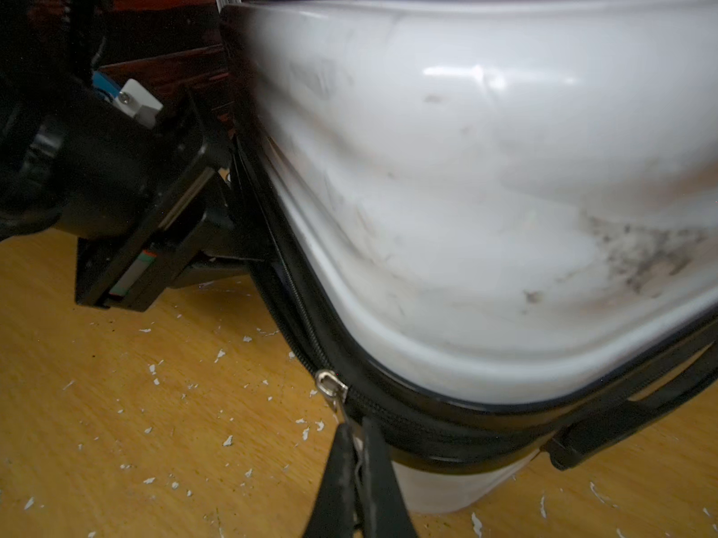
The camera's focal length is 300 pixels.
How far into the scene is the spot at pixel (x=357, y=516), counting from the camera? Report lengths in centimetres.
6.2 centimetres
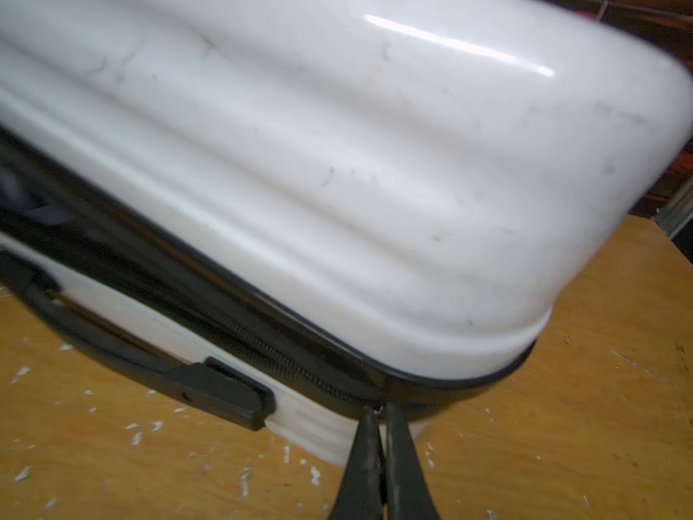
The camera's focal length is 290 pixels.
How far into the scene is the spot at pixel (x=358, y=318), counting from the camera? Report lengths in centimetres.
8.9 centimetres
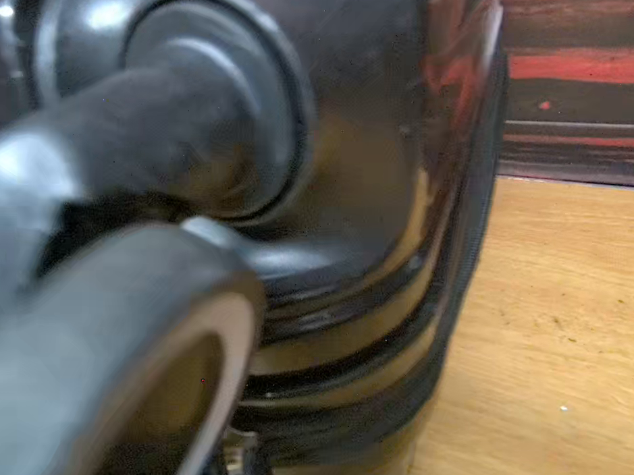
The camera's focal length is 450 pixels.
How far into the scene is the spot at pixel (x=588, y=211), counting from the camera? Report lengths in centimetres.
43.6 centimetres
